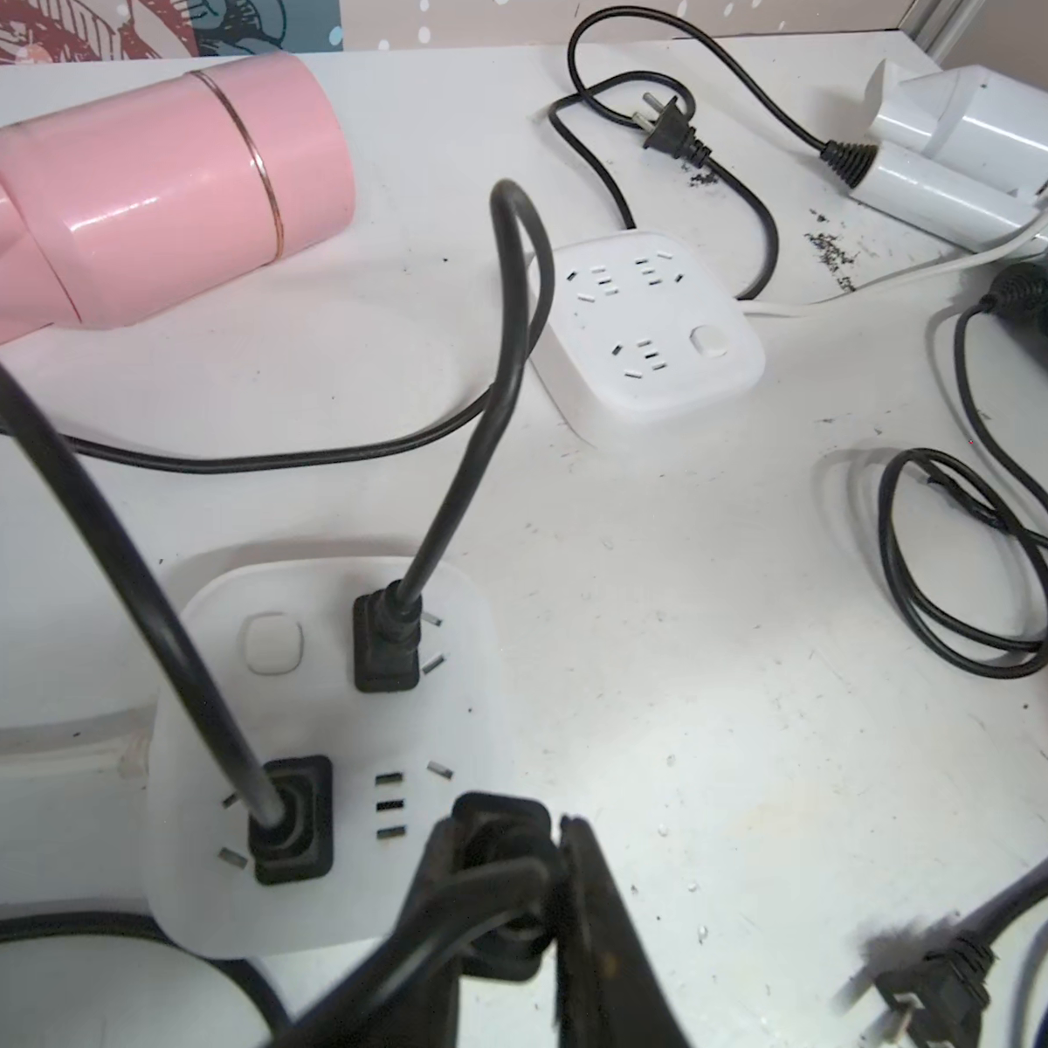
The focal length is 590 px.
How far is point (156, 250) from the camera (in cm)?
21.3
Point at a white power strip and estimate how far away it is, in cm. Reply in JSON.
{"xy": [648, 347], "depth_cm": 25.6}
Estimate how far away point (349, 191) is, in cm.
25.3
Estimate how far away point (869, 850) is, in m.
0.21
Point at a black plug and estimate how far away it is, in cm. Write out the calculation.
Pixel: (934, 991)
Opposite edges: (879, 990), (986, 990)
Span in pixels = 986 - 879 = 107 px
True span ~ 3.2 cm
Distance = focal length * true span / span in pixels = 590 * 3.2 / 107 = 17.6 cm
